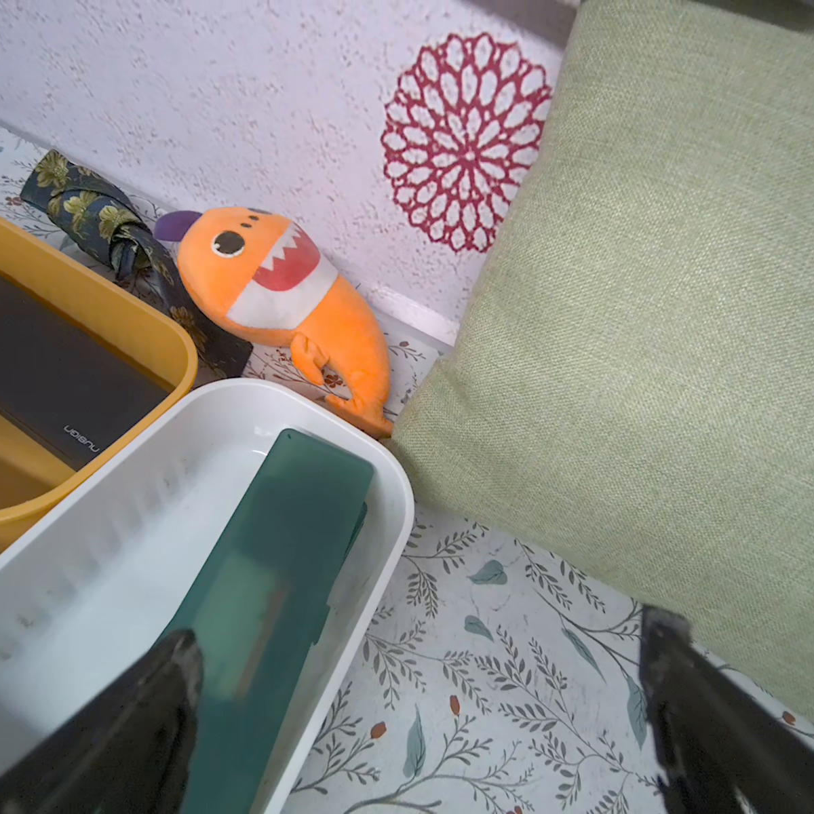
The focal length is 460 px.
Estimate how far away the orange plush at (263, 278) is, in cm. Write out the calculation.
Real size ≈ 21.2 cm
Edge pixels: (175, 213), (389, 373)
Size in the image = sqrt((389 - 175)^2 + (373 - 213)^2) = 267 px
Depth = focal length * real size / size in the image = 460 * 21.2 / 267 = 36.5 cm
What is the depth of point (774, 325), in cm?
25.4
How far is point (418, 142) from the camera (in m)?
0.431
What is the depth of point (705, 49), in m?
0.251
